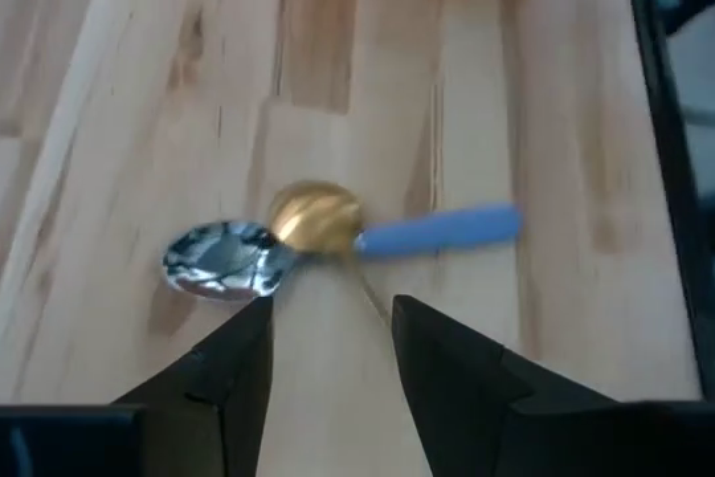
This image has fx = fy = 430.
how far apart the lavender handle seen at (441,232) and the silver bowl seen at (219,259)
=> 9.6cm
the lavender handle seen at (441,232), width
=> 1.8cm
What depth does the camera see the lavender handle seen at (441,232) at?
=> 18.7cm
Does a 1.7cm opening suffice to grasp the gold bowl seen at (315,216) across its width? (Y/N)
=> N
